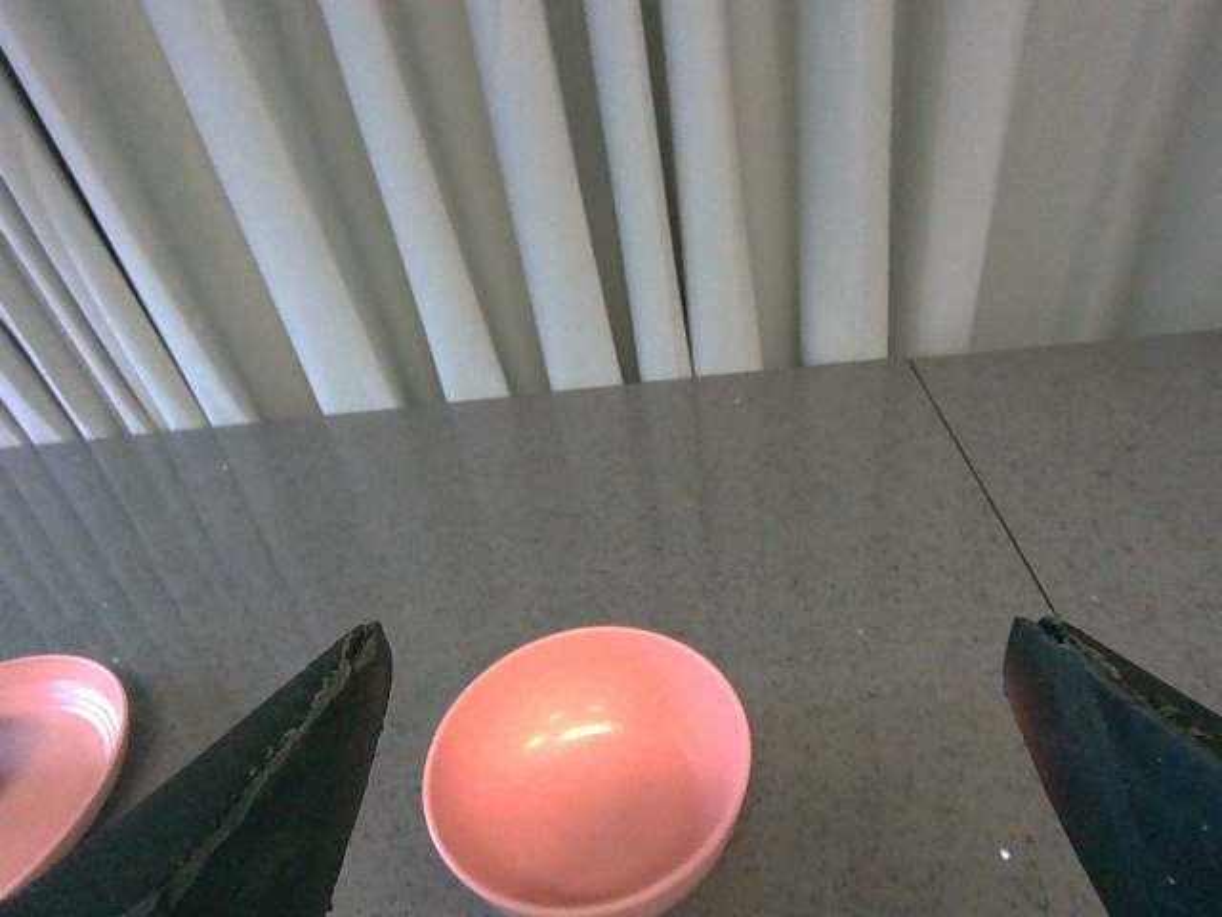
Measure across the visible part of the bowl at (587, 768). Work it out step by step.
Actual size ≈ 13.5 cm
Opposite edges: (424, 771), (749, 771)
Size in the image = 749 - 424 = 325 px
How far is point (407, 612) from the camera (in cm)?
47.9
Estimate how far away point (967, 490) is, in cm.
49.5
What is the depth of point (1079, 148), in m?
0.582
